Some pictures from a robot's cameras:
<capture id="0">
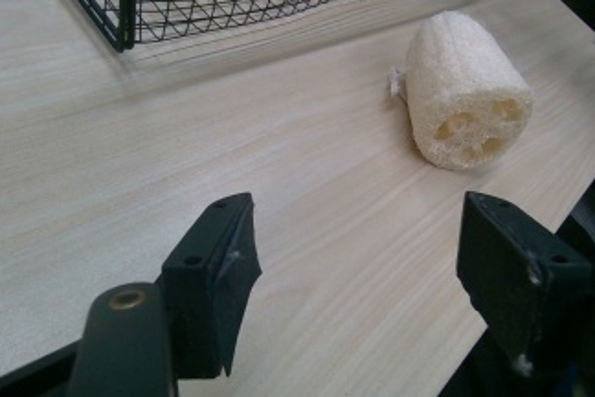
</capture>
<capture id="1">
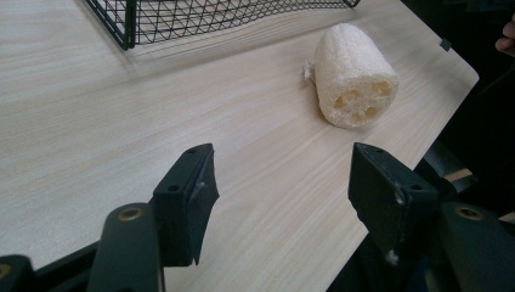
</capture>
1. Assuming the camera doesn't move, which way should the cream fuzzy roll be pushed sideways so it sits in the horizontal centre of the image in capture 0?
left
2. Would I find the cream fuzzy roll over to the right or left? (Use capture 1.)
right
